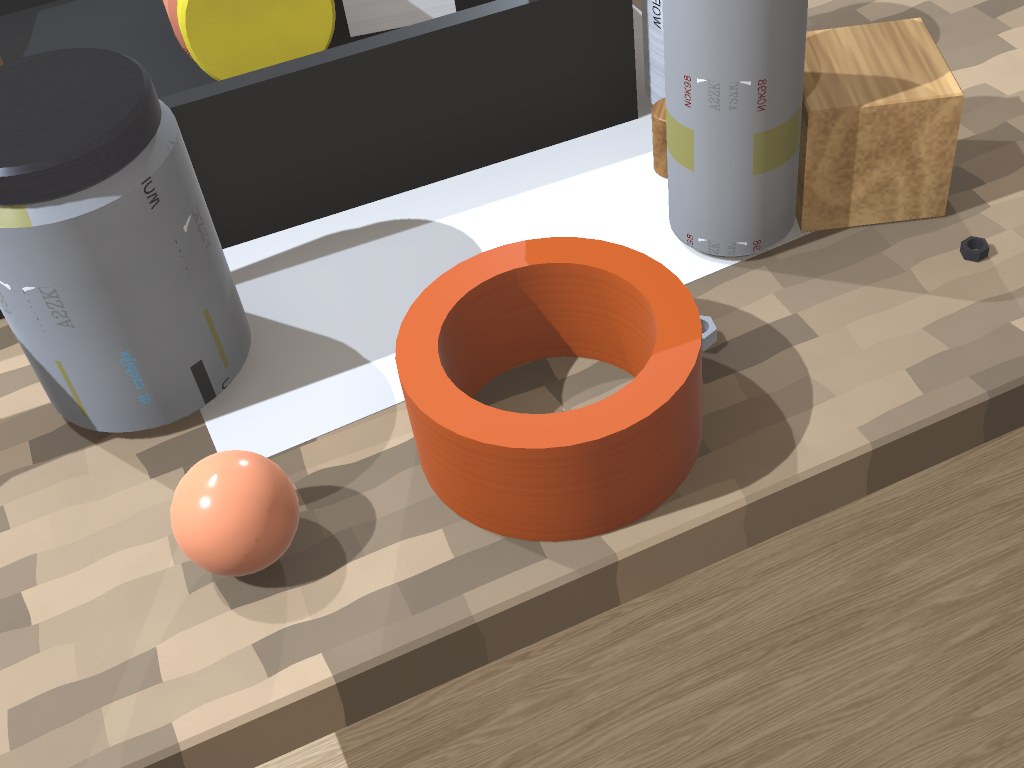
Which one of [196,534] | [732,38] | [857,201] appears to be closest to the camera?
[196,534]

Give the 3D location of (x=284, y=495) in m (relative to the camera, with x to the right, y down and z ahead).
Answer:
(-0.076, 0.037, 0.414)

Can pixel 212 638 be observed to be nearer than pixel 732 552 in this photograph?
Yes

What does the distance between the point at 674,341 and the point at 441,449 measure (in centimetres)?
8.6

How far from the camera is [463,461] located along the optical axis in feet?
1.34

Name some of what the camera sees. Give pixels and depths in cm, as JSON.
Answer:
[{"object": "block", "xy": [875, 126], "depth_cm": 48.8}, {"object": "nut", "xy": [972, 245], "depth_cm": 50.5}]

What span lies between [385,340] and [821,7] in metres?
0.32

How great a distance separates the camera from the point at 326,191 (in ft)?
1.85

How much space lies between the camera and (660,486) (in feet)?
1.39

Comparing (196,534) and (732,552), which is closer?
(196,534)

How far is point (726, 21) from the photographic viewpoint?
438mm

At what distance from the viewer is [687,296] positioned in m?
0.43

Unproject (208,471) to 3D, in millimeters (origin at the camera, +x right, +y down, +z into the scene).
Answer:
(-100, 29, 409)

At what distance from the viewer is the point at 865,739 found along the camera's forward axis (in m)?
1.03

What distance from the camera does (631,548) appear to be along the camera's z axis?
42.0 cm

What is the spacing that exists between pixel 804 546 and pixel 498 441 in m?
0.84

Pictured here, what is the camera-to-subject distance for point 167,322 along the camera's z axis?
0.45 metres

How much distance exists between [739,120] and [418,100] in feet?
0.51
